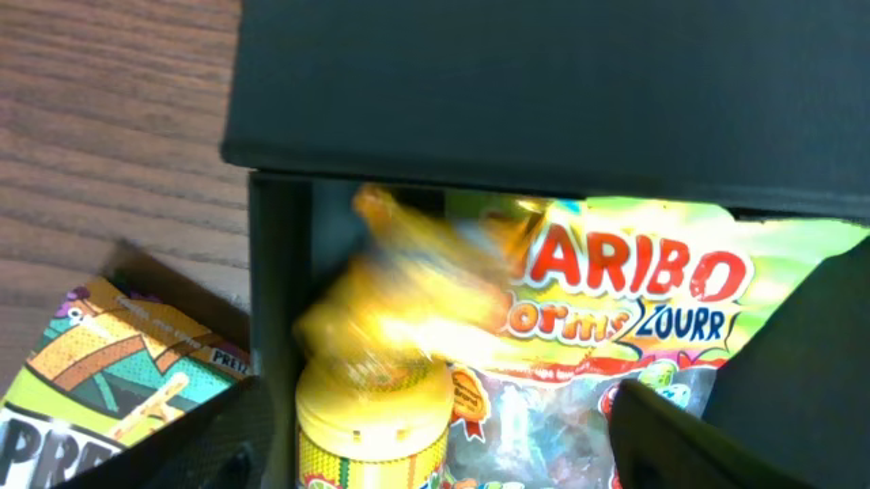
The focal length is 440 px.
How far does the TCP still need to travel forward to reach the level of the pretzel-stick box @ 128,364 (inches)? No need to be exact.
~2 in
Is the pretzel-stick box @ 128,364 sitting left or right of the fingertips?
left
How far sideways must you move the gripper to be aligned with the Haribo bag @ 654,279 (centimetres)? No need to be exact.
8 cm right
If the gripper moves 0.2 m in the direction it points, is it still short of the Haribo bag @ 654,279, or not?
no
